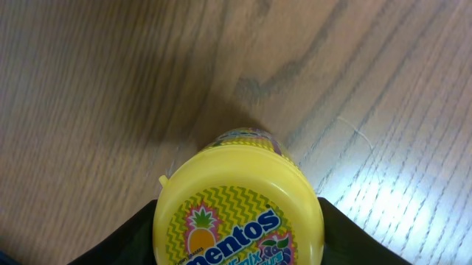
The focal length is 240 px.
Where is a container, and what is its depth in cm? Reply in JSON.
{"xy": [238, 216], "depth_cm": 7.4}
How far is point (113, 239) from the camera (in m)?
0.07
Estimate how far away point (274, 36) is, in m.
0.15
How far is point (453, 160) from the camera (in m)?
0.15
